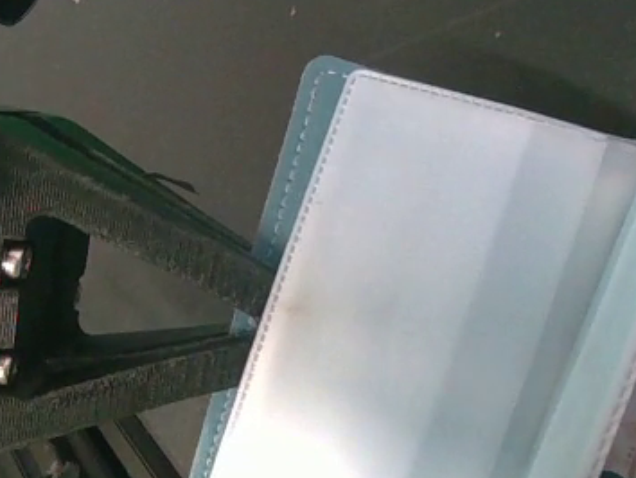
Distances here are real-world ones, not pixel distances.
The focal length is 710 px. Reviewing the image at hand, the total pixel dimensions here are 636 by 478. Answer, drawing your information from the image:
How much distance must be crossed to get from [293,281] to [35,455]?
0.590ft

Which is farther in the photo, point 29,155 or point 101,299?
point 101,299

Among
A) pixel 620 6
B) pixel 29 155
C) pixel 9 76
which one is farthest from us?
pixel 9 76

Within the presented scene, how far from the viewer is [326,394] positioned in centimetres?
13.7

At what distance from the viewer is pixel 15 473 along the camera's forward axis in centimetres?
26.9

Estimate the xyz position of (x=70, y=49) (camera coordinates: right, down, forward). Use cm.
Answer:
(-11.5, -8.8, 32.7)

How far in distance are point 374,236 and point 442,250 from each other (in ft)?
0.043

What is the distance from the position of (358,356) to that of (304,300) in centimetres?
1.5

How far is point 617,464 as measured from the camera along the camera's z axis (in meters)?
0.127

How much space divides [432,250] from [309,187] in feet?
0.085

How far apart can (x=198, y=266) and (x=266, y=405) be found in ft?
0.100

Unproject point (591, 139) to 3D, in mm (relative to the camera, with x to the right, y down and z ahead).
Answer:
(50, -18, 129)

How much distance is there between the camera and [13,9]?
14.7 centimetres

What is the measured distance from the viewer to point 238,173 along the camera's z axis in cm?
22.5

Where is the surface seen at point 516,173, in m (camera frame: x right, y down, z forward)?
(0.036, -0.012, 0.130)

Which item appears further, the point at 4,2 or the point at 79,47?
the point at 79,47

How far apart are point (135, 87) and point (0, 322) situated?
0.170 meters

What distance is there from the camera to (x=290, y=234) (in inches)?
5.57

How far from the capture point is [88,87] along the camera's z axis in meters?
0.308

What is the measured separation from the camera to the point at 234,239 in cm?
14.7

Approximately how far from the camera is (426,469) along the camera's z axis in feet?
0.438

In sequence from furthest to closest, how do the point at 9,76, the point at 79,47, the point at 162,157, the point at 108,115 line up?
the point at 9,76, the point at 79,47, the point at 108,115, the point at 162,157

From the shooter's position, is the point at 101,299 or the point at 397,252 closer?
the point at 397,252
